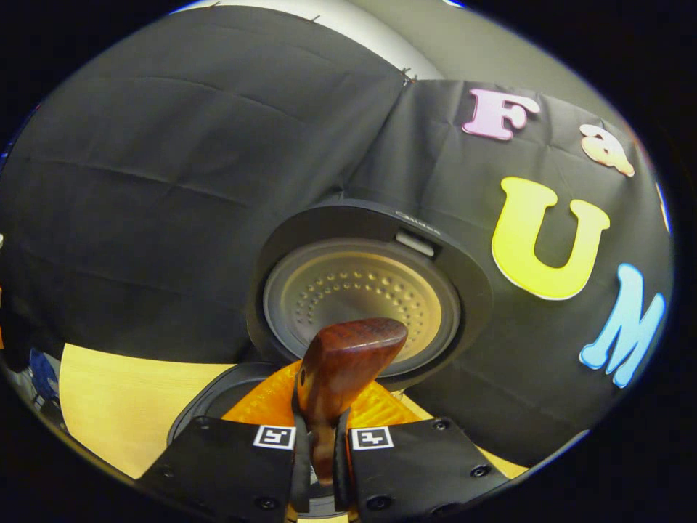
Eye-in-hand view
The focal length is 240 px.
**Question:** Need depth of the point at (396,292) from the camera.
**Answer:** roughly 21.5 centimeters

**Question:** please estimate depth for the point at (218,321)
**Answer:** roughly 88.2 centimeters

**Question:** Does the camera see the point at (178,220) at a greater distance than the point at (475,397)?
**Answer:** yep

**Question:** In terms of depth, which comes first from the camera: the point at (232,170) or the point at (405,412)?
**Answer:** the point at (405,412)

